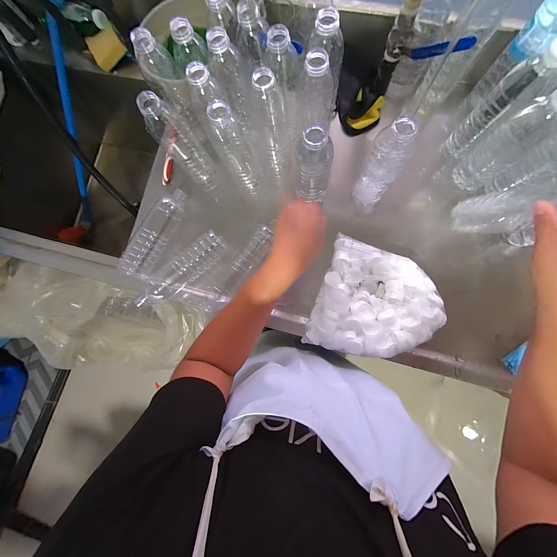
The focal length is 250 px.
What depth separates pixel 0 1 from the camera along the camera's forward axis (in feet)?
1.830

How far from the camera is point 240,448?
202 millimetres

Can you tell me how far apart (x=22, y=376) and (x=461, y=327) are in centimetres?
226.0

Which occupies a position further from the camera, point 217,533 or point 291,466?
point 291,466

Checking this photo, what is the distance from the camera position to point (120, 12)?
20.65 inches

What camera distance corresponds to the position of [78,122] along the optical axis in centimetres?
81.8

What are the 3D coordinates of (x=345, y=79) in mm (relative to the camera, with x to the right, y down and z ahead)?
(139, -411, 506)

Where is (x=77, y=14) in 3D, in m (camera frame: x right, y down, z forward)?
(-0.451, -0.592, 0.549)

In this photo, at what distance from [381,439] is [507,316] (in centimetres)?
41.5

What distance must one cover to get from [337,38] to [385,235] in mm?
354

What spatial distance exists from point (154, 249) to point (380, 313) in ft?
1.574

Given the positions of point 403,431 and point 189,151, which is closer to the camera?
point 403,431

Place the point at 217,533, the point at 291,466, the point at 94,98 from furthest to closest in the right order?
the point at 94,98, the point at 291,466, the point at 217,533

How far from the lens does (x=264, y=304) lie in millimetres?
343

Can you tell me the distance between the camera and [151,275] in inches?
21.29

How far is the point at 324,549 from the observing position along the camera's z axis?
0.523 ft

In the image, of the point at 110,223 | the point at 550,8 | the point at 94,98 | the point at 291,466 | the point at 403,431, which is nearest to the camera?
the point at 291,466

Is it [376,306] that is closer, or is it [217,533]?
[217,533]

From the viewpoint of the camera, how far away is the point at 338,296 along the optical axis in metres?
0.442

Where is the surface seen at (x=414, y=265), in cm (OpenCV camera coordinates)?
(24.6, -2.4, 44.3)

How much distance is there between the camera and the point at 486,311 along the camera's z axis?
49.9 cm

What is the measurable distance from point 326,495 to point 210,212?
538 mm

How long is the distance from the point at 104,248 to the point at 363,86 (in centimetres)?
106.3
